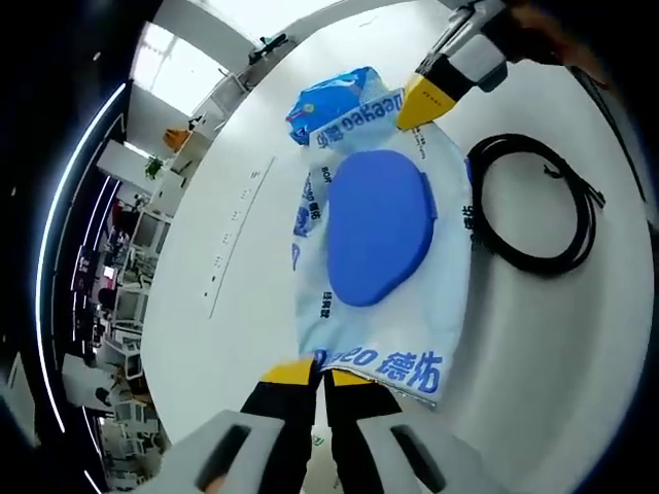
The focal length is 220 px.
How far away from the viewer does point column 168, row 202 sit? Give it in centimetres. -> Approx. 190.6 centimetres.
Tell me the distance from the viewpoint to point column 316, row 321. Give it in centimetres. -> Approx. 13.0 centimetres.
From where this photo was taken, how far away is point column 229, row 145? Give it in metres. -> Approx. 0.573 metres.
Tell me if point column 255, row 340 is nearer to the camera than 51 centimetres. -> Yes.
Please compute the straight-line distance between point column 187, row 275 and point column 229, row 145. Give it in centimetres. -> Approx. 42.2 centimetres.
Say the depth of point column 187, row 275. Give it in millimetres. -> Approx. 421 millimetres.
